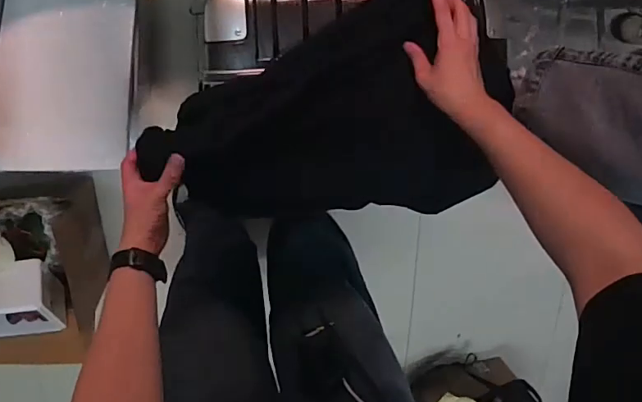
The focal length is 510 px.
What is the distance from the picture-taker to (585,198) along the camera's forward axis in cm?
37.2

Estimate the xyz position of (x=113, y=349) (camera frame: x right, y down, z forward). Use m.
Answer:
(-0.193, 0.144, 0.434)

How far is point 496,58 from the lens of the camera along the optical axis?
0.624 m

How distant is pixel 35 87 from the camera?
0.848 meters

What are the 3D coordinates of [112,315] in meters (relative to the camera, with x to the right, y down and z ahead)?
(-0.205, 0.117, 0.463)

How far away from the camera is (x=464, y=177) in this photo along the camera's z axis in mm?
723

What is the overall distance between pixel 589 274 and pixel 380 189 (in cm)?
39.9

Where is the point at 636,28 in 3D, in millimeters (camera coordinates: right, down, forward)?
(1024, -521, 1318)

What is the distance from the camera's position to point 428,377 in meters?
1.558

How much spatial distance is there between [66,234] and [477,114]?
88.8 centimetres

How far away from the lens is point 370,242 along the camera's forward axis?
1.471 meters

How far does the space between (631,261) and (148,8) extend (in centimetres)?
117.6

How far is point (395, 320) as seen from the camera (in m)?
1.529

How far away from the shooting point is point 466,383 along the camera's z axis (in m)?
1.488

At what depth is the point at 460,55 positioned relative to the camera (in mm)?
547

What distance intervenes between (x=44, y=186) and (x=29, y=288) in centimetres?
23.1
